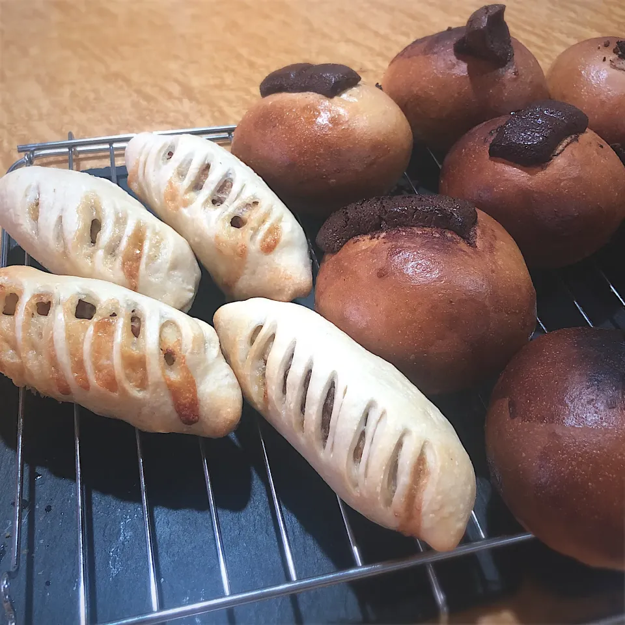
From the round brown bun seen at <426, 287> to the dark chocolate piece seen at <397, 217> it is 0.035 m.
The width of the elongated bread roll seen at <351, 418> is 0.045 m.
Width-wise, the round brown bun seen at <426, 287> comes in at 0.090 m.
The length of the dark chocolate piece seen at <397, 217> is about 0.062 m.
